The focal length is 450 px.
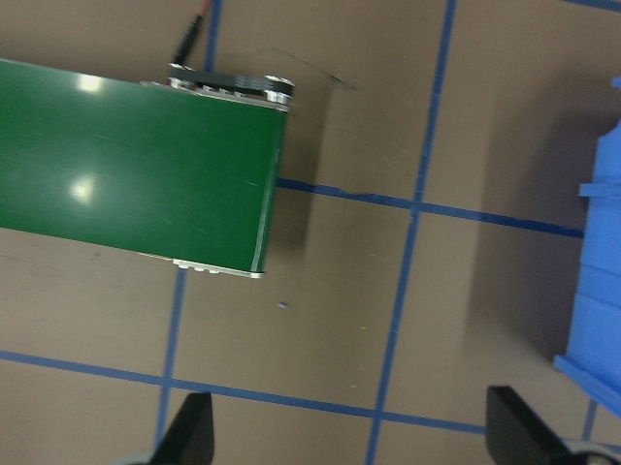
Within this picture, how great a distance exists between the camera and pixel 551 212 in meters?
0.486

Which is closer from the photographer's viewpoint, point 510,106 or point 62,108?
point 62,108

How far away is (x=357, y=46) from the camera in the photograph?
0.465 metres

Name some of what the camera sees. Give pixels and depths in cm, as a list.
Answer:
- bin (602, 290): 44.2 cm

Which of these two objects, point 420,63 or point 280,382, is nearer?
point 420,63

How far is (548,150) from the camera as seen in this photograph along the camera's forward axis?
0.479 m

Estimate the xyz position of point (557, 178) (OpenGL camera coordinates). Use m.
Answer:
(0.261, 0.057, -0.482)

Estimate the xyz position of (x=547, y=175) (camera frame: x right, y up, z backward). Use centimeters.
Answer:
(25.1, 6.0, -48.1)

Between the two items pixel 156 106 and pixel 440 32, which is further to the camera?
pixel 440 32

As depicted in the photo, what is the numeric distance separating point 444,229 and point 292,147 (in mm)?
186

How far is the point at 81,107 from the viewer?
40.1 cm

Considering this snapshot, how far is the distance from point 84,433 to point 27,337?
12.6 centimetres

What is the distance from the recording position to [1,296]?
48.9 cm

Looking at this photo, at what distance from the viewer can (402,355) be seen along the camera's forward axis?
0.501 meters

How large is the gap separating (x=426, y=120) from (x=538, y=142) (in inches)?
4.81

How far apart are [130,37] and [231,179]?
0.648ft

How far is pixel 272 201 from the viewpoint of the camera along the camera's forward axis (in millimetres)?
416

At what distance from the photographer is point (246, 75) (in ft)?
1.530
